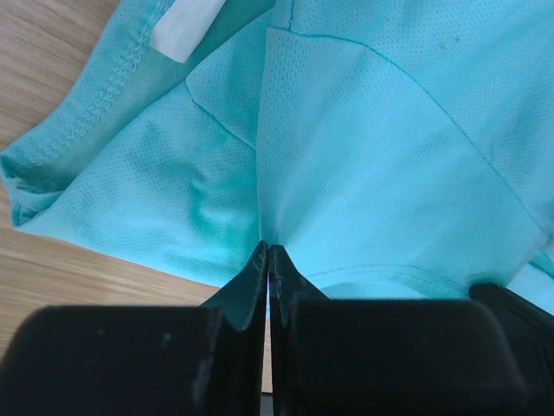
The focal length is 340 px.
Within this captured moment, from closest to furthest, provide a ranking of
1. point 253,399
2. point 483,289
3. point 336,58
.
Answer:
point 253,399
point 336,58
point 483,289

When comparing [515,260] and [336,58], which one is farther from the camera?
[515,260]

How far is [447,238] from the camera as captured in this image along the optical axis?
18.3 centimetres

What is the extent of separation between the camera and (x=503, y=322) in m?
0.170

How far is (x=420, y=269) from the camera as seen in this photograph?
0.196m

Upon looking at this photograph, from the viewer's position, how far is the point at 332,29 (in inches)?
4.37

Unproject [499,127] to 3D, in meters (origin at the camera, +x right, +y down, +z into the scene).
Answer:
(0.101, -0.037, 0.152)

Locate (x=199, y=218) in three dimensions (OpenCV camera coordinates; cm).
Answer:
(-3.5, 0.4, 15.4)

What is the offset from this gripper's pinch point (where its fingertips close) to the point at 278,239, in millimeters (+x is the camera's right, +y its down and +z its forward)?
(4, -5, 1)

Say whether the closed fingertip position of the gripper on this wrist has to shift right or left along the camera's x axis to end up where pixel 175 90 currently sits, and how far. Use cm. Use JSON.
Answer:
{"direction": "left", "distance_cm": 3.4}

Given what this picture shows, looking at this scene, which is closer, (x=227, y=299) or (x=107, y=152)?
(x=227, y=299)

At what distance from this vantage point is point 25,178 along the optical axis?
133 mm

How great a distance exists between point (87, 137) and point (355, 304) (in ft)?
0.433

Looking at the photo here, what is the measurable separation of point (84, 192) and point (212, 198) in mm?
51

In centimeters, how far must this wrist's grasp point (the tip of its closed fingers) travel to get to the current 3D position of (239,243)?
2.4

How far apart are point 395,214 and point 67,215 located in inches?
5.75

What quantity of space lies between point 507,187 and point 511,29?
0.253 feet

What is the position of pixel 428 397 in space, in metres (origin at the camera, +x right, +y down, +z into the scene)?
(0.013, 0.016, 0.029)

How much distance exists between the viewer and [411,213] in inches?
6.67

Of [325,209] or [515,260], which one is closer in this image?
[325,209]

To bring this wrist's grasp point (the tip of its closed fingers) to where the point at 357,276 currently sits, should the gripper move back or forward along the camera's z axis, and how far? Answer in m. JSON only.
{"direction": "forward", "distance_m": 0.043}

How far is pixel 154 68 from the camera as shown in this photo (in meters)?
0.118

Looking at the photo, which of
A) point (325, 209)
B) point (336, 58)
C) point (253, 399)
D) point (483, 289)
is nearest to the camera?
point (253, 399)

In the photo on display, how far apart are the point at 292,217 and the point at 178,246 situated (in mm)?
57

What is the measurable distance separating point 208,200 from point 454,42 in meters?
0.113

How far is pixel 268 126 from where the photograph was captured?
120mm

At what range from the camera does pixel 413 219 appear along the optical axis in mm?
172
